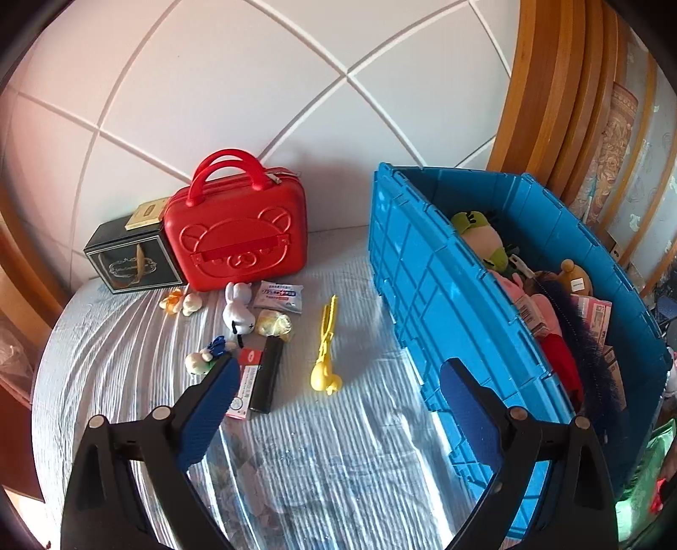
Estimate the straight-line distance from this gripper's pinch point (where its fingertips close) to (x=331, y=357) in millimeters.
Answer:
373

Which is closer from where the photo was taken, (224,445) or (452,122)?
(224,445)

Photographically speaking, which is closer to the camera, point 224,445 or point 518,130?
point 224,445

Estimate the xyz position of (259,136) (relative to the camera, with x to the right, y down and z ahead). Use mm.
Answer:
(-175, -338, 494)

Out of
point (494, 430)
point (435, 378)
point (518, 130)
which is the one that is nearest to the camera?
point (494, 430)

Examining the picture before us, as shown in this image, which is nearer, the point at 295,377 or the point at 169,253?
the point at 295,377

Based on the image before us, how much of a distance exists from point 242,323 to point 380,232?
30.6cm

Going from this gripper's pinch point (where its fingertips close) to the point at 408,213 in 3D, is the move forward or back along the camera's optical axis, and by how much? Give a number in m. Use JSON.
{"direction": "forward", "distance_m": 0.189}

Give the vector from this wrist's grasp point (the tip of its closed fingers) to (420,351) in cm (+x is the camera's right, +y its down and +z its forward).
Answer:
(11.7, 5.7, 21.8)

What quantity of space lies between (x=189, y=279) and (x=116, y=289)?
29.6 centimetres

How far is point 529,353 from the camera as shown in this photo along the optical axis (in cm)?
17.3

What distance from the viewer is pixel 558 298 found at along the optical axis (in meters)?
0.308

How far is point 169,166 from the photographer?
1.544 feet

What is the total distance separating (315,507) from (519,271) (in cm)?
56.9

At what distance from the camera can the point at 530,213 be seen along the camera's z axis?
0.467m

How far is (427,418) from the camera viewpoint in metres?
0.408

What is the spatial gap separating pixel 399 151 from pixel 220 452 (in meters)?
0.780

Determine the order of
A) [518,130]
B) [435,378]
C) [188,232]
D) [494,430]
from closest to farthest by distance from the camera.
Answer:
[494,430] < [435,378] < [188,232] < [518,130]

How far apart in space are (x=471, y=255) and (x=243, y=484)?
18.61 inches

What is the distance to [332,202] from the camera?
26.72 inches

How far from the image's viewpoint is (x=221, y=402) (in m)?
0.090

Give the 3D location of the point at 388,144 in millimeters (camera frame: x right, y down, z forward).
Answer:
(129, -362, 580)

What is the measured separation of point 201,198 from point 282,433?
44.6 centimetres

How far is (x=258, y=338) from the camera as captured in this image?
507 mm

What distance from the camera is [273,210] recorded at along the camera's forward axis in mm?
460

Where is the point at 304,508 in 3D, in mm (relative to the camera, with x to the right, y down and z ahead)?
(-54, 357, 303)

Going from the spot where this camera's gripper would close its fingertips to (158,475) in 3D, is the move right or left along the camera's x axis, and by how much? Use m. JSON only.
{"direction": "left", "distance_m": 0.047}
